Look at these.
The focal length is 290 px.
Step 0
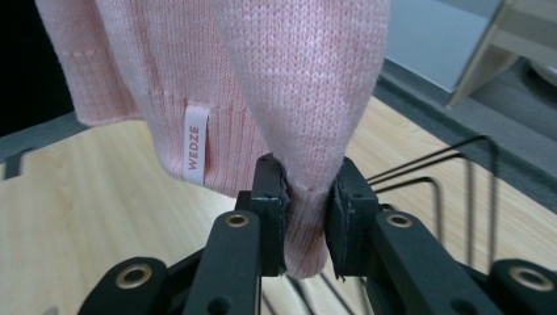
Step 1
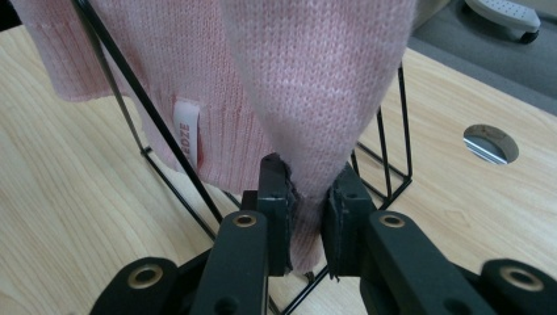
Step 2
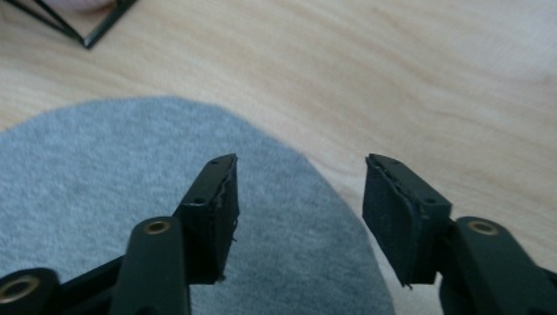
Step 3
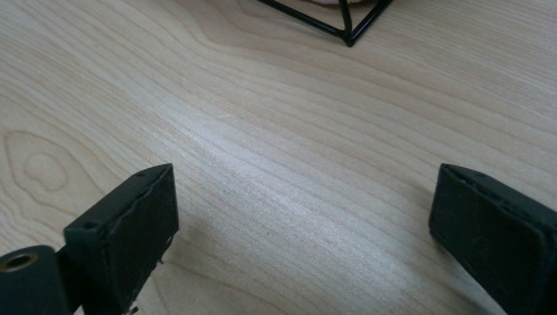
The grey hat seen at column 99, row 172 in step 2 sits 13.2 centimeters from the camera.
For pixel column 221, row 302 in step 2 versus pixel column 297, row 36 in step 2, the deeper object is pixel column 297, row 36 in step 2.
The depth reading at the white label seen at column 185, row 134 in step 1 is 15.5 centimeters.
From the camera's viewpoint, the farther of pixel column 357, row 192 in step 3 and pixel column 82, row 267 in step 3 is pixel column 357, row 192 in step 3.
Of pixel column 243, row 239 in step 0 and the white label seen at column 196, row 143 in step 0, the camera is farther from the white label seen at column 196, row 143 in step 0.
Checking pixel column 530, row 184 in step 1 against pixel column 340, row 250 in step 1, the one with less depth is pixel column 340, row 250 in step 1.
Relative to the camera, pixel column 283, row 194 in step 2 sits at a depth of 12.4 centimeters.
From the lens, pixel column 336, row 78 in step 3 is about 12.8 centimeters away.
